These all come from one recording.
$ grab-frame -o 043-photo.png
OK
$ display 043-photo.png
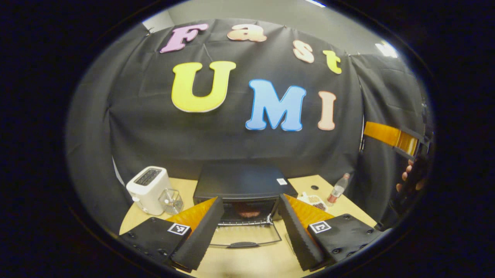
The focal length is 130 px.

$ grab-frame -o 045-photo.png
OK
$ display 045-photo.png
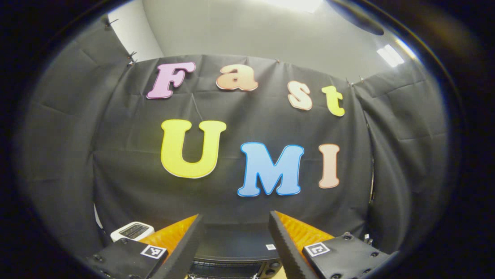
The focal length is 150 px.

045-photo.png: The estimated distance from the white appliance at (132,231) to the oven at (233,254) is 429 mm.
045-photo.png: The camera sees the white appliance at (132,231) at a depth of 317 mm.
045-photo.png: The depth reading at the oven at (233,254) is 310 mm.
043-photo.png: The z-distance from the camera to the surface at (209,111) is 571 mm.
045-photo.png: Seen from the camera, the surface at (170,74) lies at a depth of 762 mm.
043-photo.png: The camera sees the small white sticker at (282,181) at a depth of 419 mm.
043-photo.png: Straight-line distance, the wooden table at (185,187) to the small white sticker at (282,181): 501 mm.
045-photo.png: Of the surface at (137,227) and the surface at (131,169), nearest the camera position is the surface at (137,227).
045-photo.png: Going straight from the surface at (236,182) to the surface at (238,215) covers 189 mm.
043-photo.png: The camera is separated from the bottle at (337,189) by 408 mm.
